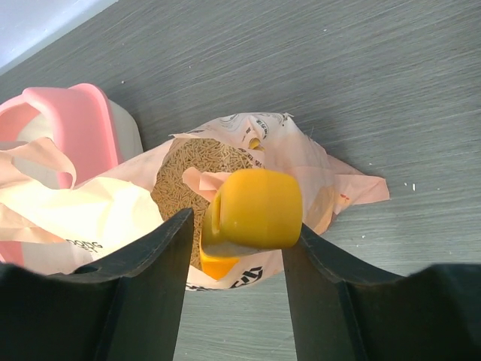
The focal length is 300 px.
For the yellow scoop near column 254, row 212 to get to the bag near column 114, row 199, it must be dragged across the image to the left.
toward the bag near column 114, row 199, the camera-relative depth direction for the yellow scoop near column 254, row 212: farther
